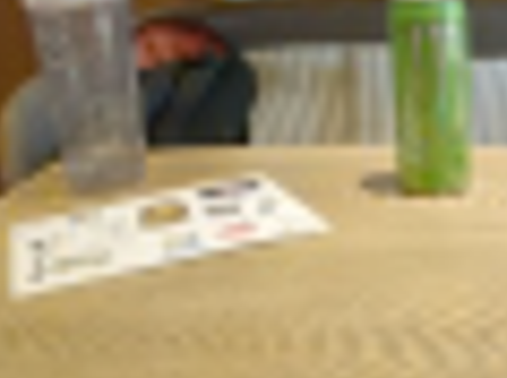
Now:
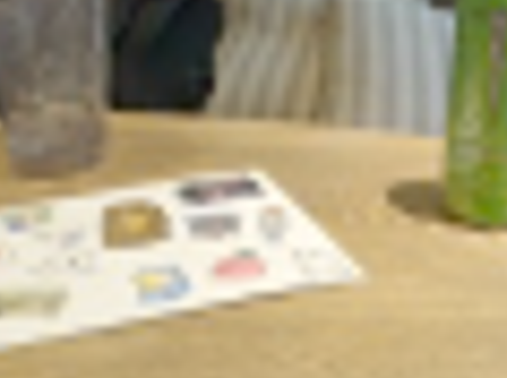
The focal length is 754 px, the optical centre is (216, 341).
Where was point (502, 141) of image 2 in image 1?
[434, 127]
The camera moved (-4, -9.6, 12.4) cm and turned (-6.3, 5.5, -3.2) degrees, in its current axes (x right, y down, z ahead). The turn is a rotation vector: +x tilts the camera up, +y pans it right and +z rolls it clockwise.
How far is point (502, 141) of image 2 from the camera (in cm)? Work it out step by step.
In image 1: (434, 127)
Lens distortion: too large to triangulate
Depth ≈ 39.4 cm
